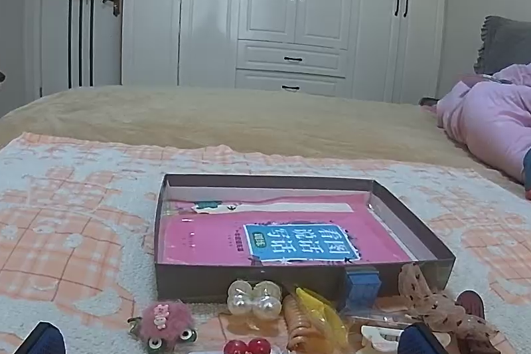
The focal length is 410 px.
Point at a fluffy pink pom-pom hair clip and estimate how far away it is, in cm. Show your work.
Position in the image: (164, 325)
Opposite edges: (137, 337), (191, 315)
Apparent size = sqrt((191 - 137)**2 + (337 - 315)**2) = 58 px
Actual size ~ 4.3 cm
Distance = focal length * actual size / apparent size = 410 * 4.3 / 58 = 30.4 cm
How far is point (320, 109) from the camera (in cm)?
141.8
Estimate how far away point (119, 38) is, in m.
2.99
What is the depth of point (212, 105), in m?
1.34
